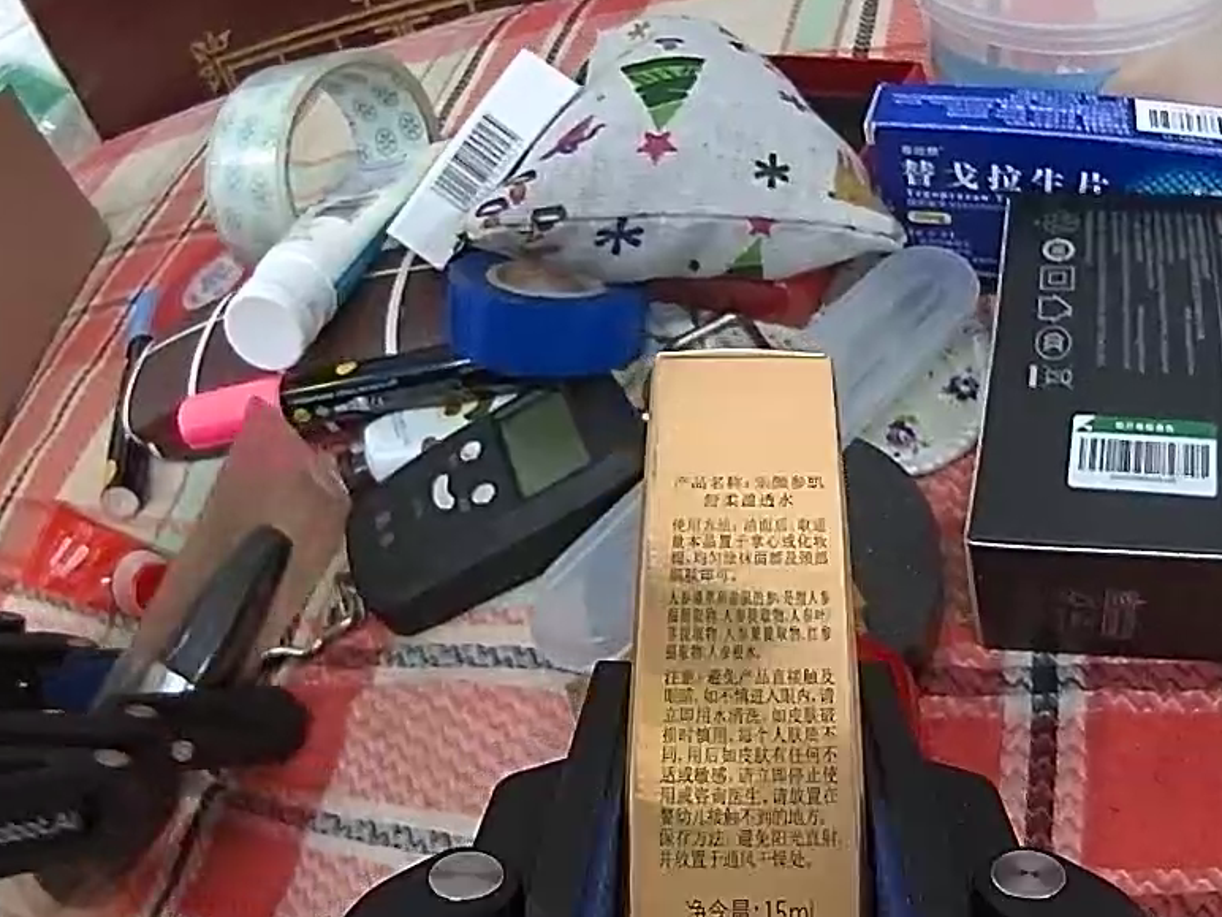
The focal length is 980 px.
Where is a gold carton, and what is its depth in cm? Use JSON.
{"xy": [744, 745], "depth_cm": 9.6}
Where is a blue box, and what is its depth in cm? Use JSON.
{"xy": [955, 152], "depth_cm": 22.1}
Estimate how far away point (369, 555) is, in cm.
24.1
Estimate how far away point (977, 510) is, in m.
0.173
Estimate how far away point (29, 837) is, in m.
0.127
